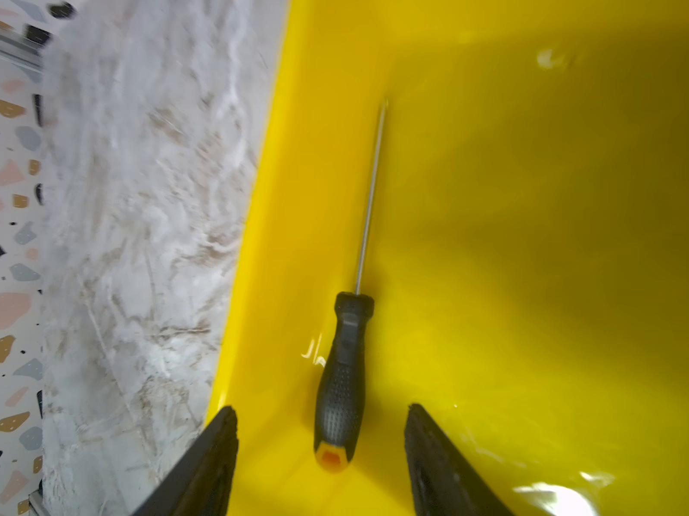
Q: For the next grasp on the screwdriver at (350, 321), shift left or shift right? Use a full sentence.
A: For alignment with the screwdriver at (350, 321), the direction of travel is right.
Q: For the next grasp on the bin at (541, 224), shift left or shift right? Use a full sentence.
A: For alignment with the bin at (541, 224), the direction of travel is right.
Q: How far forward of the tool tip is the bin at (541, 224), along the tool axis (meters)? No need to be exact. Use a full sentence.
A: Counting only the direction the gripper points, the bin at (541, 224) is ahead of the jaw tips by 0.05 m.
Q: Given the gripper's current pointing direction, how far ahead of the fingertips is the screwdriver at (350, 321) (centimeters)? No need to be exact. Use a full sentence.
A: The along-axis distance from the fingertips to the screwdriver at (350, 321) works out to 5 cm.
